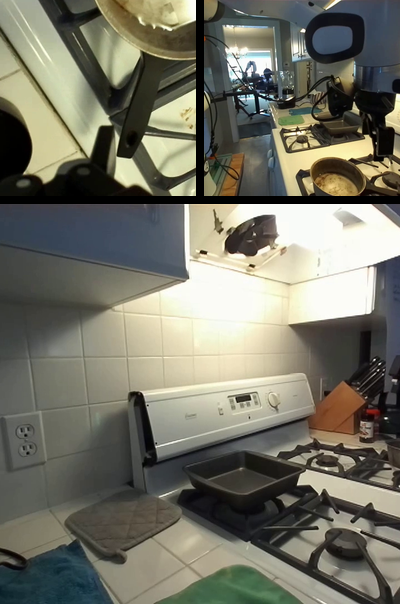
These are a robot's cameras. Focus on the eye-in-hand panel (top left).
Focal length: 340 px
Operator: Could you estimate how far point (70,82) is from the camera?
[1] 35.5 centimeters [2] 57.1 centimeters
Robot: 1
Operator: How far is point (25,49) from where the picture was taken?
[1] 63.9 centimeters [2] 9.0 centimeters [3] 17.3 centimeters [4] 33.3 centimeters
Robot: 4
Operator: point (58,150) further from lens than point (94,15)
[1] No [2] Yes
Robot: 2
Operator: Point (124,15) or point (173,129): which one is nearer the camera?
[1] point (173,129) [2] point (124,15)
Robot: 2
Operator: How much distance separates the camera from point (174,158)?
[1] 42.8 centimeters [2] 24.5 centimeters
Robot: 1
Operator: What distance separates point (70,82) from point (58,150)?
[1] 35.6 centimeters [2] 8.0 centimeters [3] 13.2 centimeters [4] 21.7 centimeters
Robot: 2
